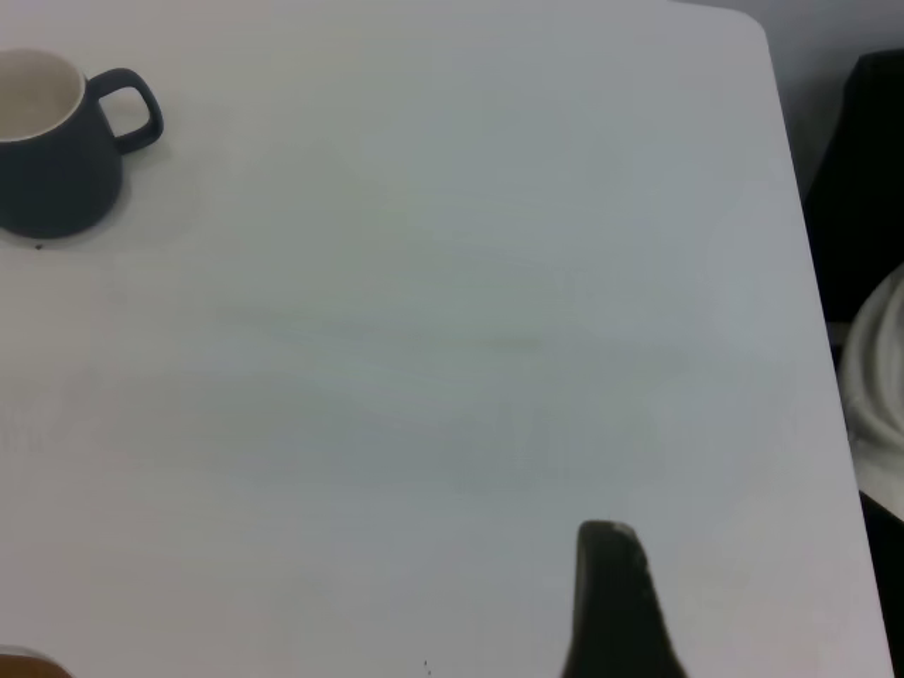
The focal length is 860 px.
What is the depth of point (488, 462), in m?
0.492
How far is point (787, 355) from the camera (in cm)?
54.8
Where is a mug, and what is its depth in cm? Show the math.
Pixel: (61, 151)
Endpoints: (81, 75), (81, 230)
Span in the image = 230 - 75 = 155 px
Physical span ~ 9.7 cm
Depth = focal length * physical span / span in the image = 860 * 9.7 / 155 = 53.8 cm
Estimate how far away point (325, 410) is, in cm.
49.9
